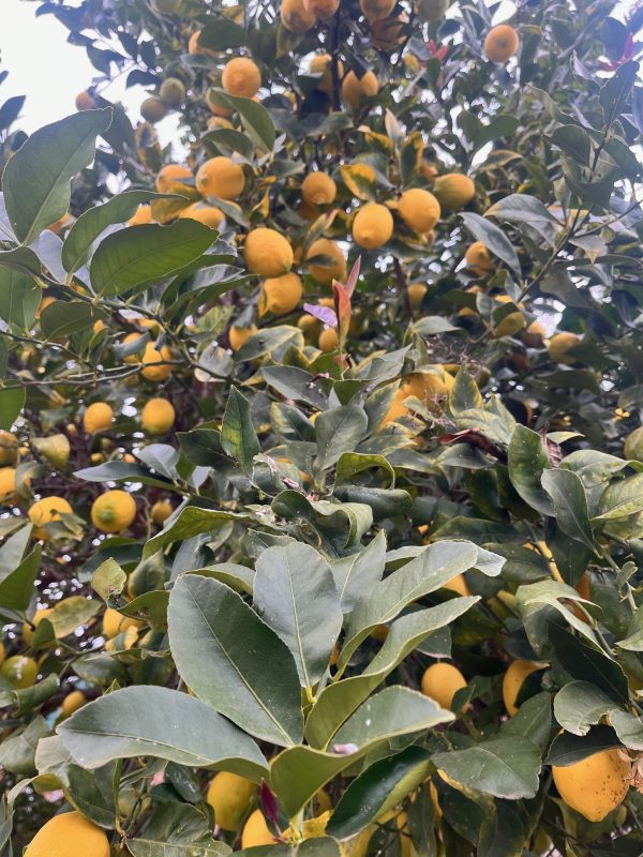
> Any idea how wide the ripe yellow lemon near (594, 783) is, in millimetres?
Roughly 59 millimetres.
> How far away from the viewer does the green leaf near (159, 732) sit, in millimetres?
The camera is 463 millimetres from the green leaf near (159, 732).
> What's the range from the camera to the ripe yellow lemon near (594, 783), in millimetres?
Estimated at 663 millimetres.
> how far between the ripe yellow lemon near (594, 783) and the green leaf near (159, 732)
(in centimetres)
About 38.0 centimetres, straight-line.
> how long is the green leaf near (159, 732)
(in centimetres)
Somewhere around 10.7 centimetres.
